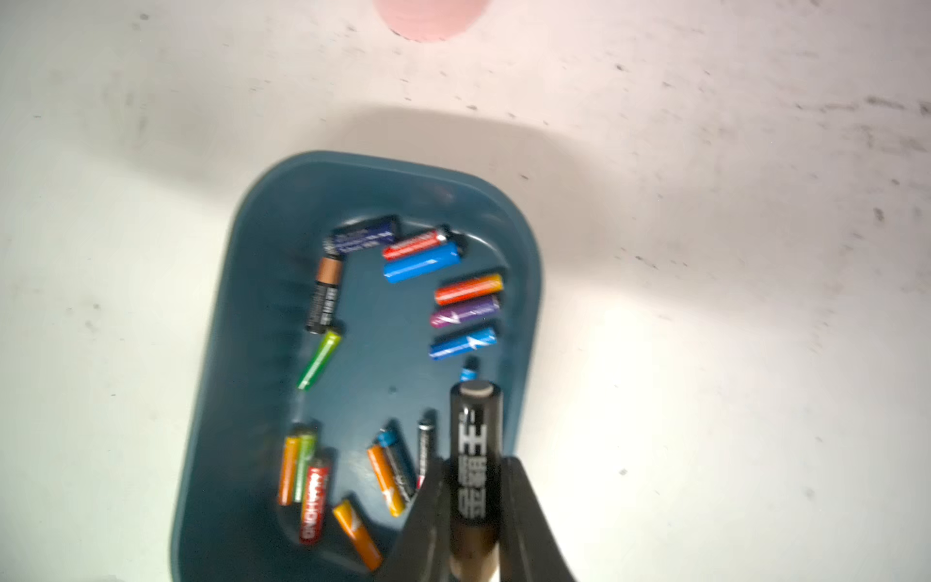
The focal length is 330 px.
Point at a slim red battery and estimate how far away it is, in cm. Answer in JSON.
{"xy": [431, 239], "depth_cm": 20.5}
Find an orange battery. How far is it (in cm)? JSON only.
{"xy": [489, 283], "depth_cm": 20.3}
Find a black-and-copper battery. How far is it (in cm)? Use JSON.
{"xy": [331, 263], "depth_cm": 21.4}
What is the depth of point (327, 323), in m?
0.217
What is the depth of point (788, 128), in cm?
19.0
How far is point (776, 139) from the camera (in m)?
0.191
